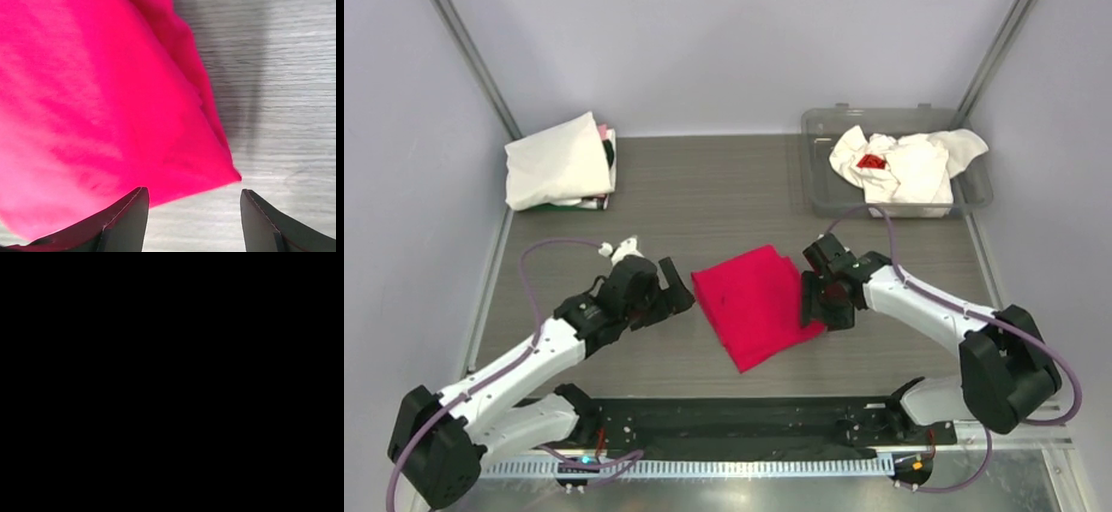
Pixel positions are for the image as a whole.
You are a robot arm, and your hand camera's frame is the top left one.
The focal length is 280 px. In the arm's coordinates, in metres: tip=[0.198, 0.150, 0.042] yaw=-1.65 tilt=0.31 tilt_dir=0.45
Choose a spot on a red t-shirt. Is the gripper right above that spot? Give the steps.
Red t-shirt: at (78, 99)
Spot straight below the gripper: (195, 183)
Offset right in the image ≈ -0.063 m
Offset up in the image ≈ 0.044 m
Image right, in the arm's axes = (cos(yaw), sin(yaw)) = (cos(-1.65), sin(-1.65)) = (-0.079, -0.997)
Image up, in the arm's axes = (-sin(yaw), cos(yaw)) = (0.997, -0.079)
Move = offset right × image right + offset up × image up = -0.063 × (-0.079, -0.997) + 0.044 × (0.997, -0.079) = (0.049, 0.059) m
New position = tip + move = (0.198, 0.150) + (0.049, 0.059) = (0.247, 0.209) m
Length of the move = √(0.049² + 0.059²) = 0.077 m
Lined up (within 0.02 m)? 0.077 ≥ 0.02, so no
